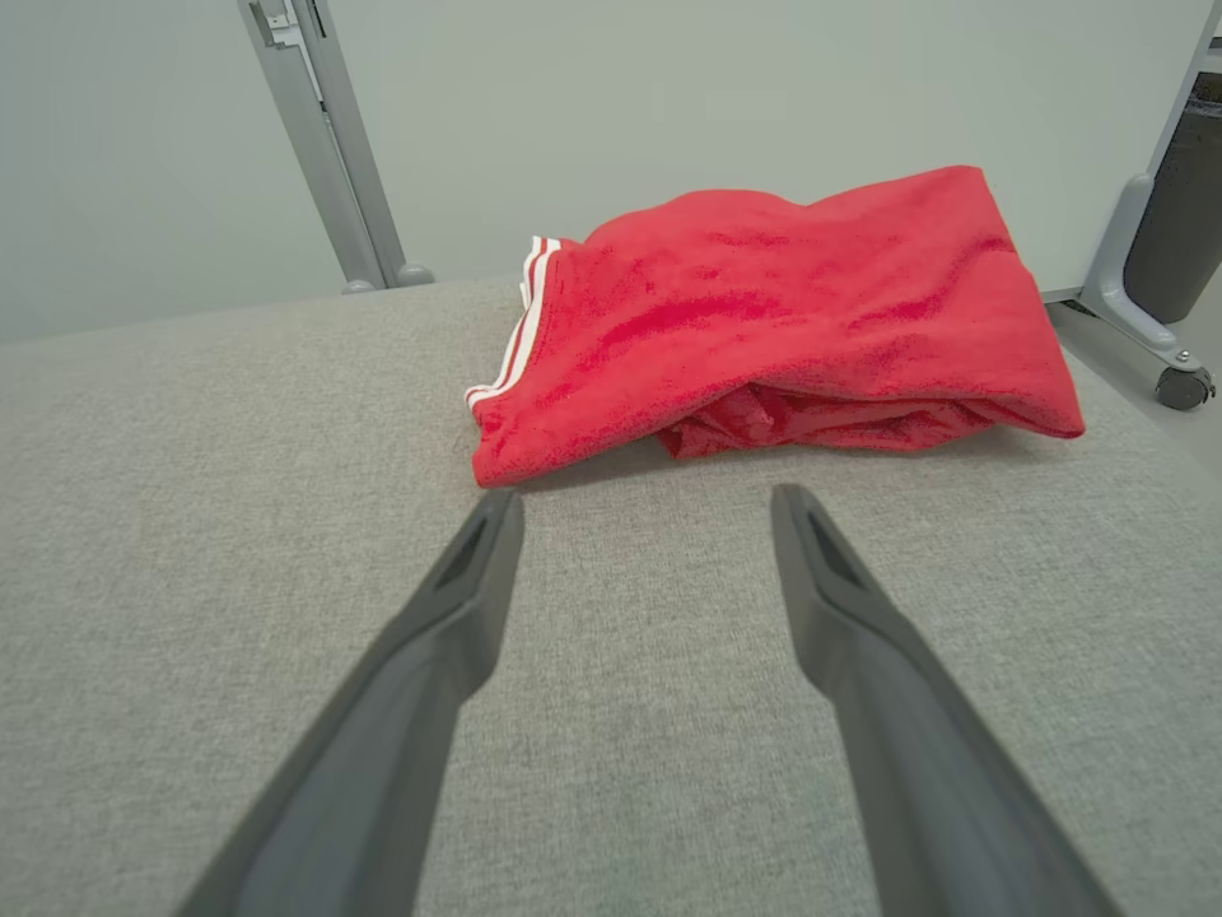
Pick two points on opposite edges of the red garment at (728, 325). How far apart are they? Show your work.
Physical span ≈ 19.9 cm
Edges: (509, 345), (1040, 299)
Apparent span = √((1040 - 509)² + (345 - 299)²) = 533 px
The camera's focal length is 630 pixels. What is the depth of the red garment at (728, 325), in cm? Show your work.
Distance = focal length · physical span / apparent span = 630 · 19.9 / 533 = 23.5 cm
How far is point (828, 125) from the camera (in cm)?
65.1
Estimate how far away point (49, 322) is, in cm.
66.6
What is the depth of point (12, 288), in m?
0.639
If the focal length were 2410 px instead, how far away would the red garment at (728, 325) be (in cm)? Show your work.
Distance = focal length · physical span / apparent span = 2410 · 19.9 / 533 = 90.0 cm
